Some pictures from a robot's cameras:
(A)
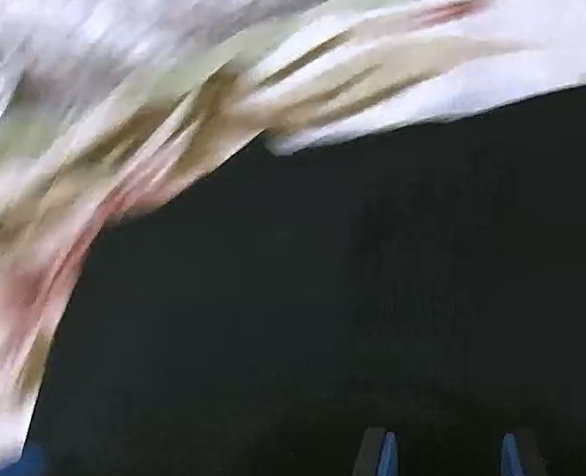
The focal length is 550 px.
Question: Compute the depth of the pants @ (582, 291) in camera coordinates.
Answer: It's roughly 134 mm from the lens.

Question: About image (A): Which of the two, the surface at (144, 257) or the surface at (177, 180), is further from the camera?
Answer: The surface at (177, 180).

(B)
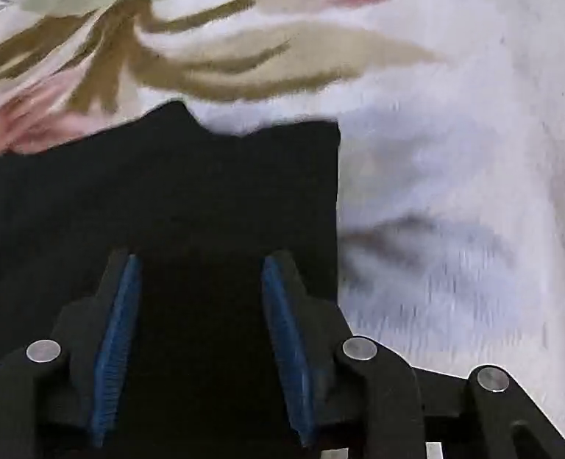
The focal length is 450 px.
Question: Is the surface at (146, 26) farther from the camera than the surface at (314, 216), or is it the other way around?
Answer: The surface at (146, 26) is more distant.

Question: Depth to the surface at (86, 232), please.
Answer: Somewhere near 174 mm.

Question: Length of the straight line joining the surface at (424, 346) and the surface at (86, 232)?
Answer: 138 mm or so.

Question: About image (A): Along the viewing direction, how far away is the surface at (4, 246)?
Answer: Approximately 449 mm.

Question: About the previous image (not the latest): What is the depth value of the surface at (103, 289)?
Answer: 286 mm from the camera.

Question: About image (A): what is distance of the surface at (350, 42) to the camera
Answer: Estimated at 346 mm.

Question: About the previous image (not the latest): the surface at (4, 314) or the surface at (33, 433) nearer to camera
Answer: Going with the surface at (33, 433).

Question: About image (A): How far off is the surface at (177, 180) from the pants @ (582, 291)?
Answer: It's about 296 mm.

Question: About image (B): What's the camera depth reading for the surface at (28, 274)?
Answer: It's about 171 mm away.

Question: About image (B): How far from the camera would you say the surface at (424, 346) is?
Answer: Estimated at 150 mm.

